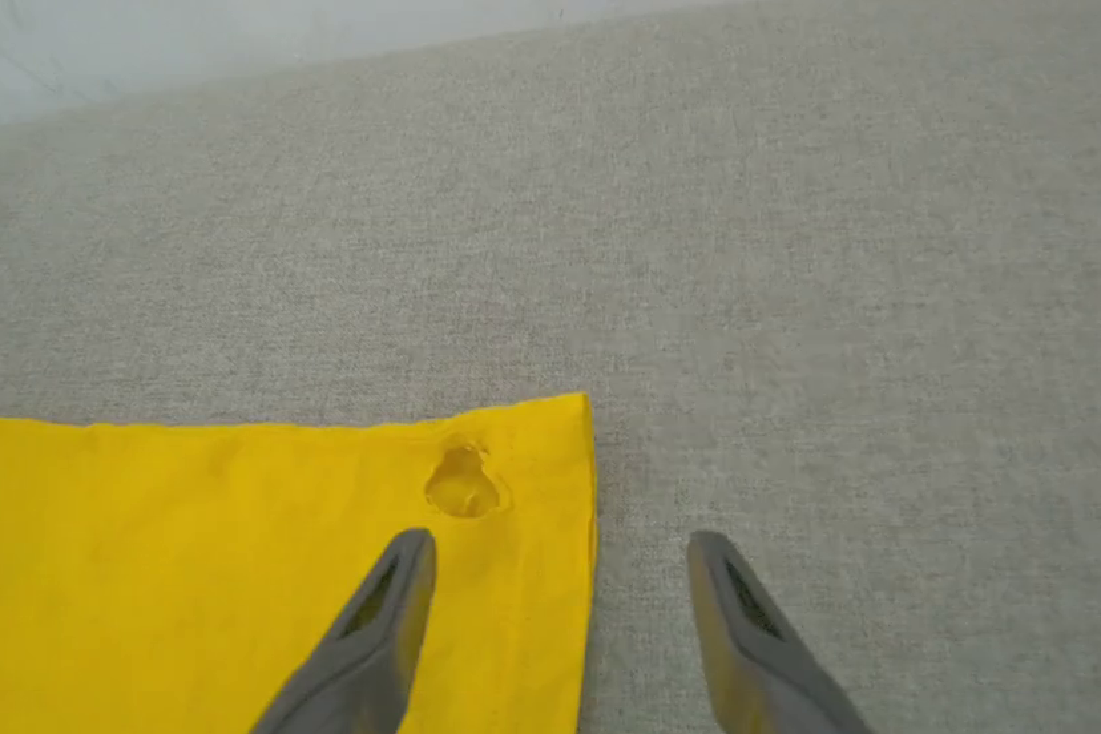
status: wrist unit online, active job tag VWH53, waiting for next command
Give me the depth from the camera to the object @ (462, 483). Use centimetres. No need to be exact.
Approx. 16 centimeters.
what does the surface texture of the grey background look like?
It has a fine, mottled woven texture, like linen-type fabric.
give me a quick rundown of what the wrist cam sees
A yellow piece of fabric with a hole near its top right corner lies on a grey woven surface. Two grey gripper fingers come in from the bottom edge, the left one over the yellow fabric and the right one over the grey surface. A pale, whitish area shows in the top left corner.
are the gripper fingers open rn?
Yes, there's a clear gap between the two fingers.
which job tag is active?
Job tag VWH53
